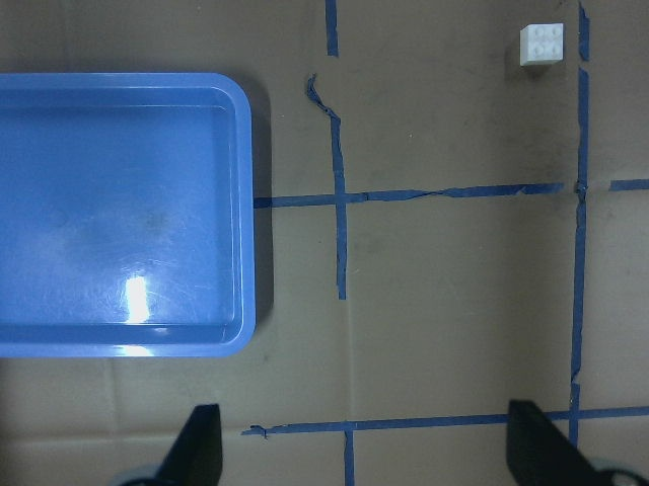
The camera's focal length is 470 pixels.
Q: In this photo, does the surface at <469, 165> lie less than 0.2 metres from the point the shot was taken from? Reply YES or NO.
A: NO
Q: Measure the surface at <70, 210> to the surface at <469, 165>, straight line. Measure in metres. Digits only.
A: 0.395
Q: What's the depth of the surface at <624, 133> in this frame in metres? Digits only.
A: 0.457
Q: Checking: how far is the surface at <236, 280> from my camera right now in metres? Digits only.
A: 0.470
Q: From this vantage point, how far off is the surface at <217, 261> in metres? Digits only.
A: 0.470
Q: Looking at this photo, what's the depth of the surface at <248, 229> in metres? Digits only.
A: 0.436
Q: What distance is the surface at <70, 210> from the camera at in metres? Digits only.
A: 0.462
